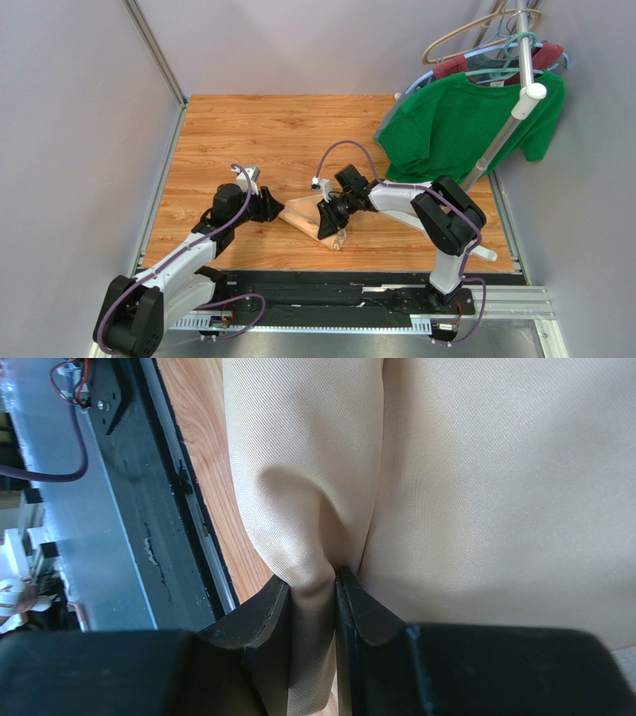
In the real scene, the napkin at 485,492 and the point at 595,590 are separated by 42 mm, point to point.
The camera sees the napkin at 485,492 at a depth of 108 mm.
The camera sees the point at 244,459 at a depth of 112 mm.
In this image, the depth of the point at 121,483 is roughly 320 mm.
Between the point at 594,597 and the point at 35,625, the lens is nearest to the point at 594,597.
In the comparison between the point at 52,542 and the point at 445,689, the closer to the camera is the point at 445,689.
